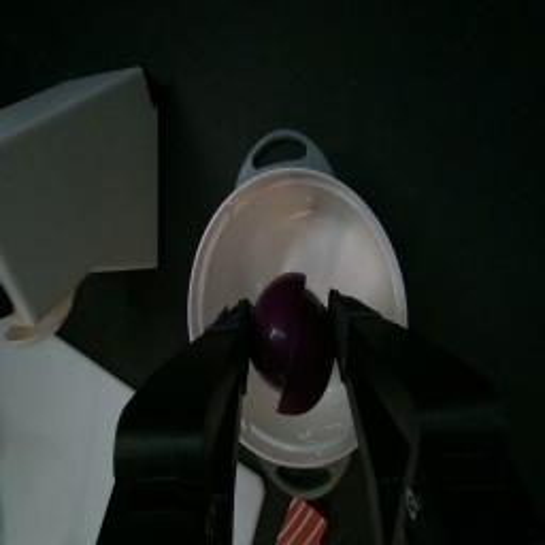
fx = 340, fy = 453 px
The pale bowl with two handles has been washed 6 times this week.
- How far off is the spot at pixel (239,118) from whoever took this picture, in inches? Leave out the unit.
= 9
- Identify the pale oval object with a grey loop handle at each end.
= It is an open container, like a bowl or small tub.
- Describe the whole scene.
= Black gripper jaws hold a shiny purple object above a pale oval bowl with grey handles, on a dark surface. A boxy pale grey object and a flat white item are on the left, and a small red striped piece shows at the bottom. The lighting is dim.
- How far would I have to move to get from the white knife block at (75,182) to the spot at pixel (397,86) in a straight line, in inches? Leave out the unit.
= 7
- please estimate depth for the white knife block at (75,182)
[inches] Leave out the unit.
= 7
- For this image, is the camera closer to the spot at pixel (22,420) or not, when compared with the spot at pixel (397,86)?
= Nope
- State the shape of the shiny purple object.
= Rounded, with an offset split
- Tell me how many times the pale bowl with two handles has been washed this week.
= It has been washed 6 times this week.
